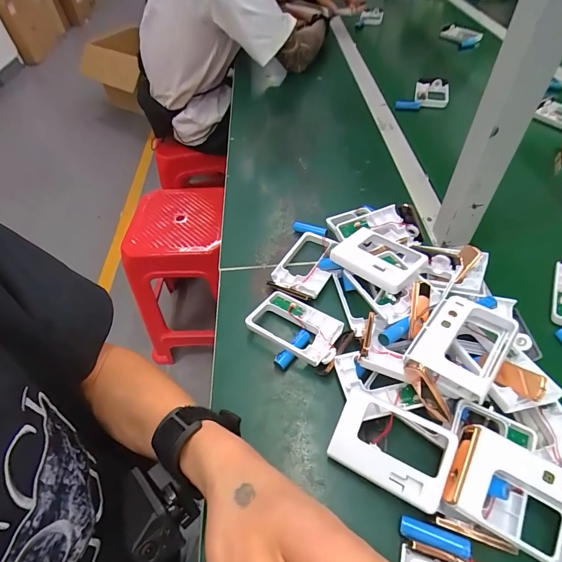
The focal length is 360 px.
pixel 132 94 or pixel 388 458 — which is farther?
pixel 132 94

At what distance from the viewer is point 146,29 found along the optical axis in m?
0.98

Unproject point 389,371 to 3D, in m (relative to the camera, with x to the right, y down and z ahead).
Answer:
(0.101, 0.085, 0.334)

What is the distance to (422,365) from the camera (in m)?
0.31

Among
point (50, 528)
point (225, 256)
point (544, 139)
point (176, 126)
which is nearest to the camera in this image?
point (50, 528)

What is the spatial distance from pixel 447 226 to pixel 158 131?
3.330 ft

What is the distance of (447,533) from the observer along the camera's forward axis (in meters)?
0.28

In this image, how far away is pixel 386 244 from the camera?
439 mm

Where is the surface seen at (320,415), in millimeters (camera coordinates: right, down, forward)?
(39, 135, 357)

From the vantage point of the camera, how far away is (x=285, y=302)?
436mm

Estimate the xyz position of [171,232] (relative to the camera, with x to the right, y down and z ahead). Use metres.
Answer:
(-0.291, -0.131, 0.953)

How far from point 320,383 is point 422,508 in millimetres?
143

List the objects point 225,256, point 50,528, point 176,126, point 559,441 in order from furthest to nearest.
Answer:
1. point 176,126
2. point 225,256
3. point 559,441
4. point 50,528

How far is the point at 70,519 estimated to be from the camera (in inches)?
9.15

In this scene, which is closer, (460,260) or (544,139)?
(460,260)

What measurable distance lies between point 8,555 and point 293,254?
38.6 cm

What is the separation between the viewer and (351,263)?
1.349ft

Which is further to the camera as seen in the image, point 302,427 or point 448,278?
point 448,278

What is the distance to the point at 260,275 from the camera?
47.8 centimetres

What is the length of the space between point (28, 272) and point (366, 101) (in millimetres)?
734

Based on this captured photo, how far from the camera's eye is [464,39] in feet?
3.12

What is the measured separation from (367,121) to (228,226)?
16.71 inches

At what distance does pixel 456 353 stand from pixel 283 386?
0.569ft
